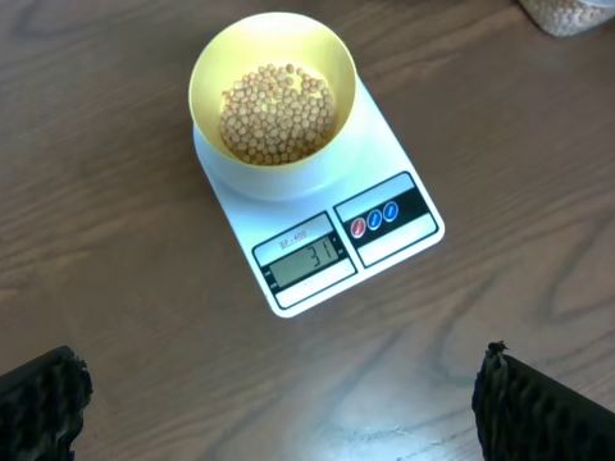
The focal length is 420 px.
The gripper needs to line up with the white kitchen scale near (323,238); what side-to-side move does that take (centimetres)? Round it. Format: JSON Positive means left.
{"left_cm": -3}
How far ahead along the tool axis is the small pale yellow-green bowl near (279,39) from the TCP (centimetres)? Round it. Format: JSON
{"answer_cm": 27}
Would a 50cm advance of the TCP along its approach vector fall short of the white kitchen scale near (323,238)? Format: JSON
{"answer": false}
